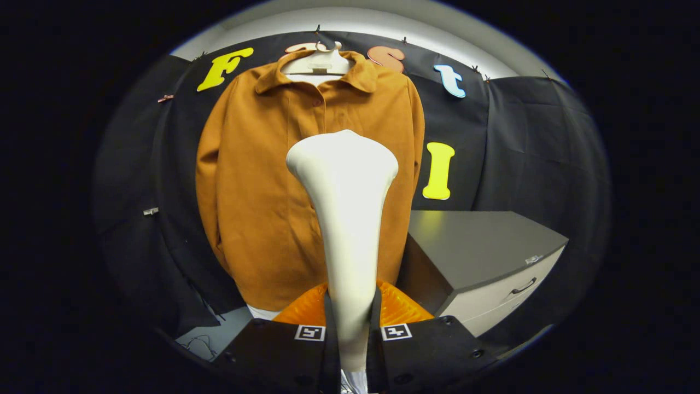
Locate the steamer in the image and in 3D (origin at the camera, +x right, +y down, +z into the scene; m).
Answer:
(346,219), at (-0.004, 0.010, 0.104)

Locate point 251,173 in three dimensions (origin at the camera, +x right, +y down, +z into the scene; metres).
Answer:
(-0.171, -0.060, 0.259)

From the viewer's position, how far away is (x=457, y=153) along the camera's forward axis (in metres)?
0.781

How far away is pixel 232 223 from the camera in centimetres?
26.5

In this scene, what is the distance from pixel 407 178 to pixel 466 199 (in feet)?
2.615

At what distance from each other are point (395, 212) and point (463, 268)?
15.9 cm

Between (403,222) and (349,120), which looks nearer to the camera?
(349,120)

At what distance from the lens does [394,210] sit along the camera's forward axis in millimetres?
305

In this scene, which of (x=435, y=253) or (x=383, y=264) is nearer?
(x=435, y=253)

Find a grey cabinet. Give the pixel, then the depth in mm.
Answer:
(480, 251), 228 mm

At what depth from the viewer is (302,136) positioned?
26.2cm

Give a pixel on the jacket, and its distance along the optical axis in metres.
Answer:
[262,186], 0.267 metres

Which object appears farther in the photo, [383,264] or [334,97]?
[383,264]

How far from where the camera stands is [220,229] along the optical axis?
0.264m

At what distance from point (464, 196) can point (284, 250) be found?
952 millimetres

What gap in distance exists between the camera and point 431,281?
20.7 centimetres

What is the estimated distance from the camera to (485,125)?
0.742 metres

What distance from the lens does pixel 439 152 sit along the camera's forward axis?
76.6 cm

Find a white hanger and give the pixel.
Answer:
(317, 63)

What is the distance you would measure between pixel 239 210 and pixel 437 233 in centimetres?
36.2

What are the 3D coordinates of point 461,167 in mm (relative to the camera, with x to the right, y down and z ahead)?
(567, -226, 808)
